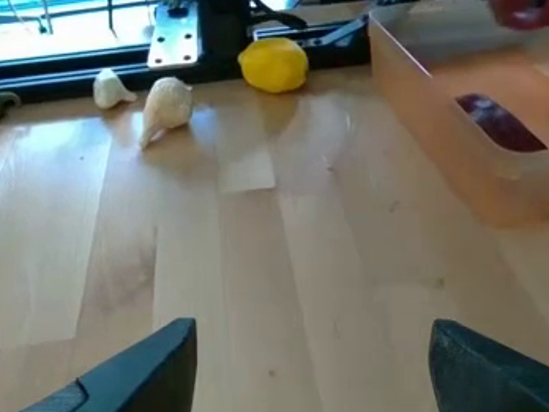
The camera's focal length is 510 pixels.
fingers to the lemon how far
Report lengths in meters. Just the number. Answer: 0.433
